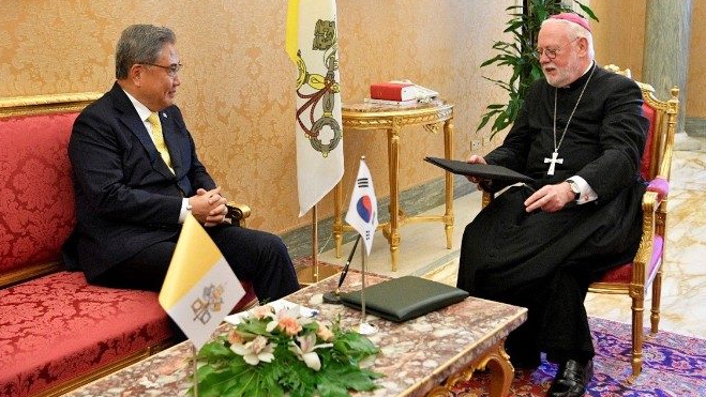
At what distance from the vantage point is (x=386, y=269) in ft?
16.5

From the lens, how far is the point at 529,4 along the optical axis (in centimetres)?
594

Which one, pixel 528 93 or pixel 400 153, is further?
pixel 400 153

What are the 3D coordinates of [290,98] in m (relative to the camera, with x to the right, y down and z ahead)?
(-0.35, -0.56, 4.90)

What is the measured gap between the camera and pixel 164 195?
348 centimetres

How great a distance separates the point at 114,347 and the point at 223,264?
39.0 inches

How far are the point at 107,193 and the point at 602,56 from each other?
22.7 ft

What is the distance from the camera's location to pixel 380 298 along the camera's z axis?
2.81m

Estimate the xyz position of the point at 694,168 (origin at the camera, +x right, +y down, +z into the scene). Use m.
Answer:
(2.99, -0.26, 7.63)

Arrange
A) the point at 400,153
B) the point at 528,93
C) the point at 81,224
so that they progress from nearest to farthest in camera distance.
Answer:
1. the point at 81,224
2. the point at 528,93
3. the point at 400,153

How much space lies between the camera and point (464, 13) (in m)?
6.43

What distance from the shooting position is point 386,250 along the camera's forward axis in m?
5.39

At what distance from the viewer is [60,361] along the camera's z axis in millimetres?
2704

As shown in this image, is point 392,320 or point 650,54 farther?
point 650,54

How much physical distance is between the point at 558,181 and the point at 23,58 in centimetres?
228

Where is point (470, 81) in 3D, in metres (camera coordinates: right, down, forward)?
(0.90, -0.89, 6.69)

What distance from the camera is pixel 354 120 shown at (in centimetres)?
480

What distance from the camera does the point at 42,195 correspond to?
3.30m

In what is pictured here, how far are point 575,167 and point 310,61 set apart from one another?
1.36m

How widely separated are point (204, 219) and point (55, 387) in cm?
94

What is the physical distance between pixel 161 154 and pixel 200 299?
1.63 metres

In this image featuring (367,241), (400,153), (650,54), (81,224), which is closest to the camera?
(367,241)

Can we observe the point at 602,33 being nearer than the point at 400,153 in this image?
No
